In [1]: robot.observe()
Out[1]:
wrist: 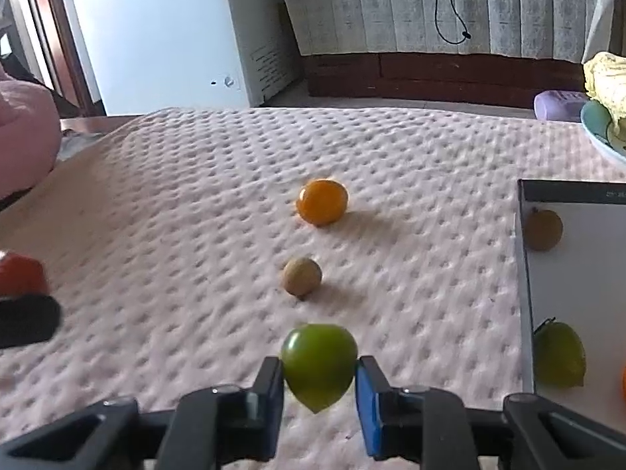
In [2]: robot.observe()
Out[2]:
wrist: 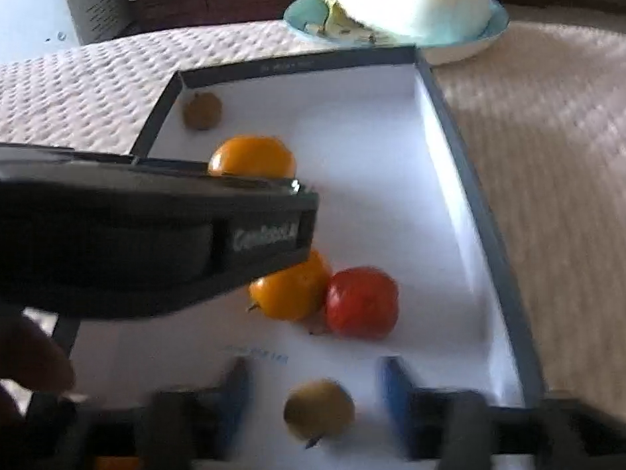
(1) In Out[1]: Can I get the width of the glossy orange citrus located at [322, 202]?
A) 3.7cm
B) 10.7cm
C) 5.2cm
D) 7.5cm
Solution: A) 3.7cm
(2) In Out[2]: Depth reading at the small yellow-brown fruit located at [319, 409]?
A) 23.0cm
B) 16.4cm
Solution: B) 16.4cm
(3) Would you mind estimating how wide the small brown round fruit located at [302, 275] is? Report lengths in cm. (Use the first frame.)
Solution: 2.6cm
